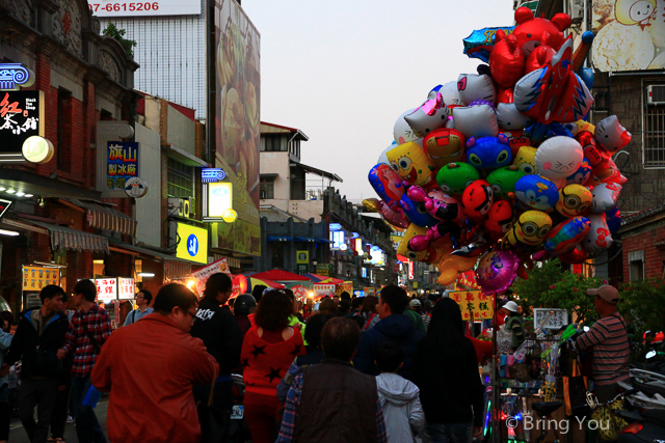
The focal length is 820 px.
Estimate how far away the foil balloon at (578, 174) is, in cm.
952.3
